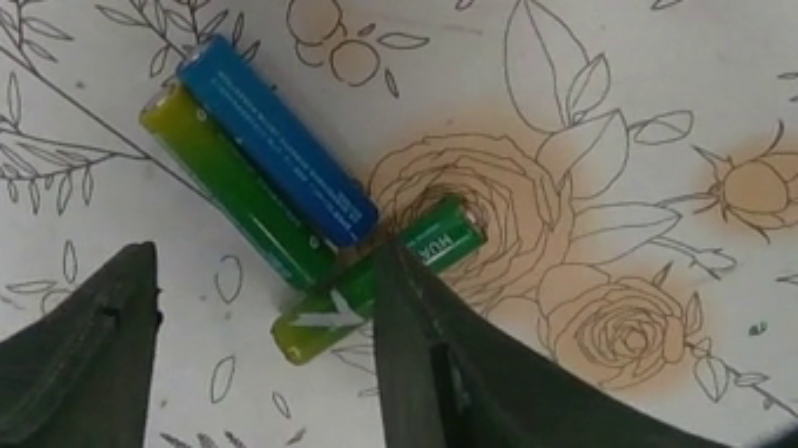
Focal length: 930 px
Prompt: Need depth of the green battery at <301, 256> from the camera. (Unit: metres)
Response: The depth is 0.162 m.

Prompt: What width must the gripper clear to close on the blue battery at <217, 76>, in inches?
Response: About 0.4 in across.

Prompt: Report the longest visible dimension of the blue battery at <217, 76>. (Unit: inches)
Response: It measures roughly 1.7 in.

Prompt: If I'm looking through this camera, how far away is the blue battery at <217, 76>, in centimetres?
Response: 14.9 cm.

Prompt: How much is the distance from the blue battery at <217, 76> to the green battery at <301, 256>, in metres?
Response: About 0.036 m, straight-line.

